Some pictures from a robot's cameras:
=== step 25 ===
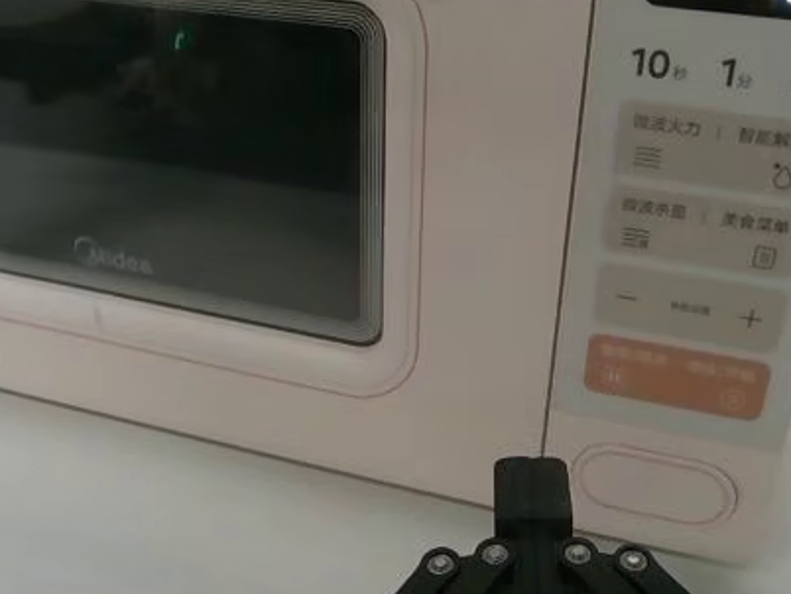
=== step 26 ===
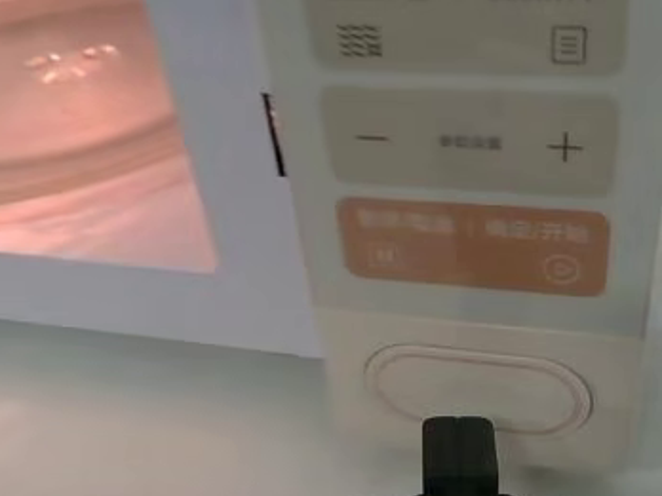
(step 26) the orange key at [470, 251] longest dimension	58 mm
